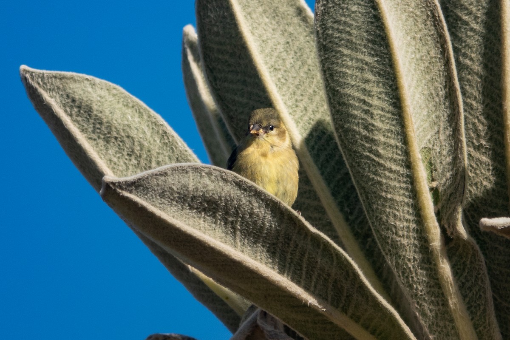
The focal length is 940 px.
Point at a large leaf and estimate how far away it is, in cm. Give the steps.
Position in the image: (115, 147)
Opposite edges: (24, 66), (240, 318)
Size in the image = sqrt((240 - 24)^2 + (318 - 66)^2) = 332 px
Actual size ≈ 22.0 cm
Depth = focal length * actual size / size in the image = 940 * 22.0 / 332 = 62.3 cm
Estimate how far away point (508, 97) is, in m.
0.573
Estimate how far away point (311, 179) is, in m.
0.627
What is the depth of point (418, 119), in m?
0.560
